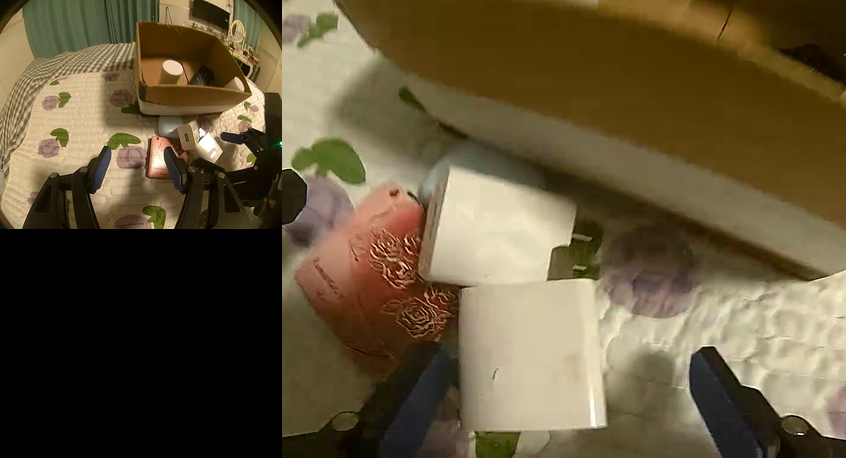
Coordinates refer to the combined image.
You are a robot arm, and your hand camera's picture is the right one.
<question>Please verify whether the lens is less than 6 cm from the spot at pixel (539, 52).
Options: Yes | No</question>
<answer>No</answer>
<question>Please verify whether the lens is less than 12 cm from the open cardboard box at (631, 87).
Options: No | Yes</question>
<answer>Yes</answer>
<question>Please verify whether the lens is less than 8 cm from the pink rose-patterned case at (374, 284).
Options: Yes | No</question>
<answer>No</answer>
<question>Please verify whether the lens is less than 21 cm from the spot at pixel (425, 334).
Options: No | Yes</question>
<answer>Yes</answer>
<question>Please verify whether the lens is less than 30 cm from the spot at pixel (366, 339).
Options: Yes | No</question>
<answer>Yes</answer>
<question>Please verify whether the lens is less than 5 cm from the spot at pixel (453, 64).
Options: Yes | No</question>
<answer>No</answer>
